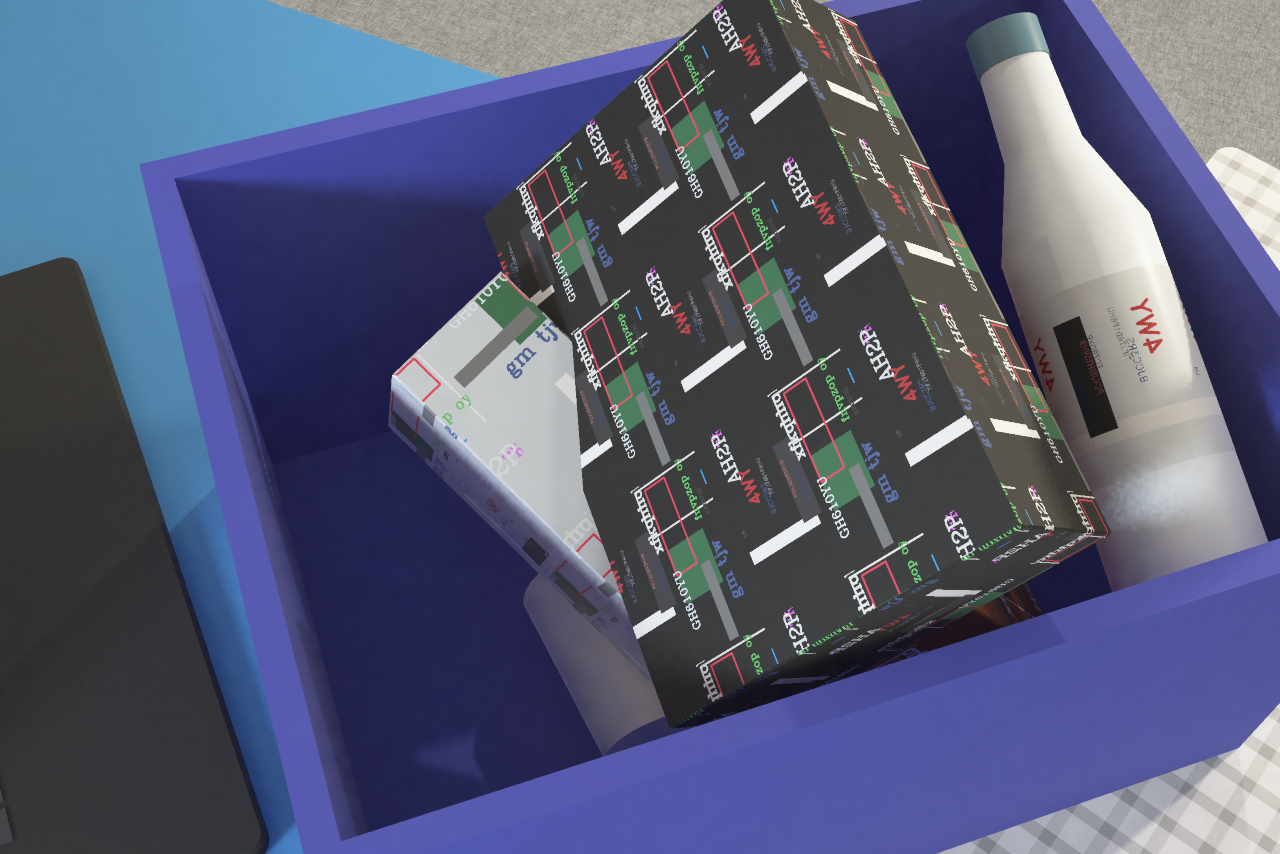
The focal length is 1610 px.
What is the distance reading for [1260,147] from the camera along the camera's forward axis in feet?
7.22

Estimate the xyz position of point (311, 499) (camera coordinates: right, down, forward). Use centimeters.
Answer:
(-16.3, 3.6, 80.0)

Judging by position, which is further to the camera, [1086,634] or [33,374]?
[33,374]

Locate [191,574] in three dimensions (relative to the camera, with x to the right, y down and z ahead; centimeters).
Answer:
(-21.8, 7.2, 78.1)

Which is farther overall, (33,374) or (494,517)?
(33,374)

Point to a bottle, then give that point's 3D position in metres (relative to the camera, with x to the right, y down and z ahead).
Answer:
[1108, 328], at (0.176, -0.037, 0.603)

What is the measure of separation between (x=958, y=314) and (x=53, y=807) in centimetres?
45.2

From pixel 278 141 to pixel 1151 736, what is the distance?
431 mm

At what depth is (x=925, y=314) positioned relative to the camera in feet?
1.66

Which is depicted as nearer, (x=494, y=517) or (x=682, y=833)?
(x=682, y=833)

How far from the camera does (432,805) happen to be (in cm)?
71.8

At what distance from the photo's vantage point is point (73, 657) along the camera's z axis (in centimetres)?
74.3

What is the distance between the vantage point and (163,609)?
0.76 m

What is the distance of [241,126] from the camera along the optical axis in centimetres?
93.5

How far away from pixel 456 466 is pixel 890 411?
0.20m

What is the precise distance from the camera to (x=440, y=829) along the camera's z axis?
0.49 metres

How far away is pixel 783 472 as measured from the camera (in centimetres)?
53.1

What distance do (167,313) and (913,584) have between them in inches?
20.12
